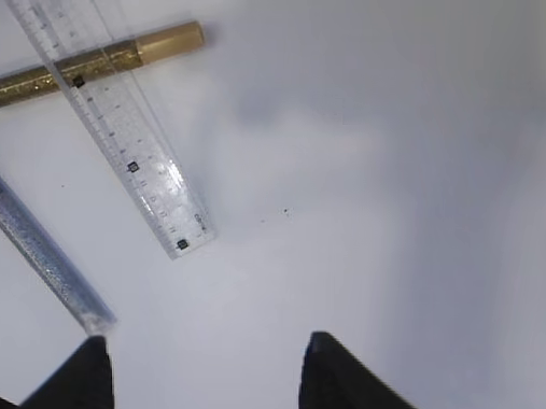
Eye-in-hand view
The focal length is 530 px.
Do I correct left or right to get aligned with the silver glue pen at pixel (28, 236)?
left
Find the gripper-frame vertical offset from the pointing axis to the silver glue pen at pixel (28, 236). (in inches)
1.9 down
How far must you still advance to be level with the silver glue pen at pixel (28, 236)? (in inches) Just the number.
6.8
